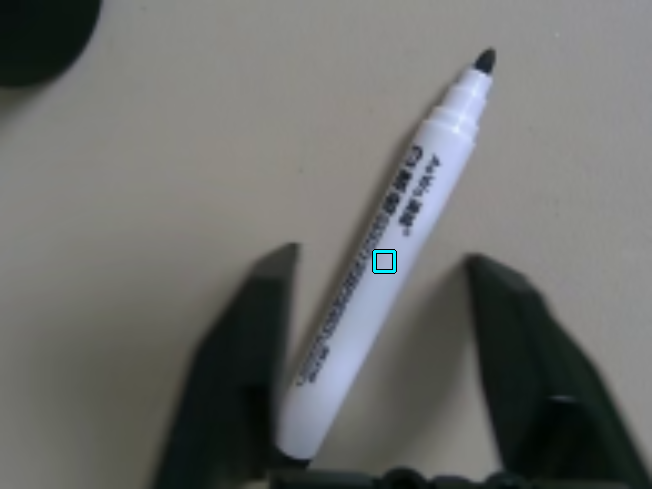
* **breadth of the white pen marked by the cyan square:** 1.4 centimeters
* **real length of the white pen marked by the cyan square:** 11.9 centimeters
